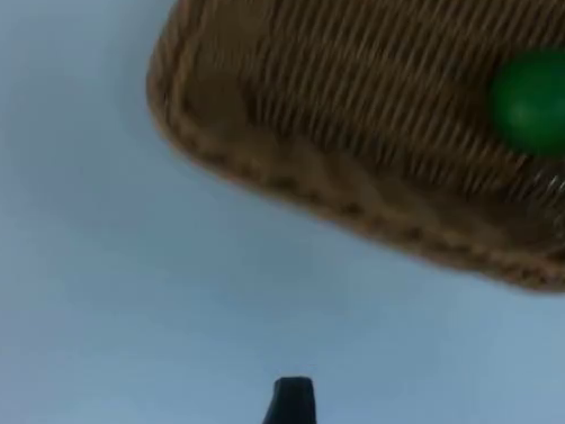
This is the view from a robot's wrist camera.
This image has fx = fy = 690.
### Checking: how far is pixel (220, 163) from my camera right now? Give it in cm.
25.1 centimeters

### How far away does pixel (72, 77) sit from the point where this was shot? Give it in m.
0.322 meters

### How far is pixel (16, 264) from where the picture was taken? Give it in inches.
12.6 inches

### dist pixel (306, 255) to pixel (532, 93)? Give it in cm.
11.7 centimeters

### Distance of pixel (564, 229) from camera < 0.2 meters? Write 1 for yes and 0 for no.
0

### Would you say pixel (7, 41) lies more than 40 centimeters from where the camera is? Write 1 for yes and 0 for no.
0

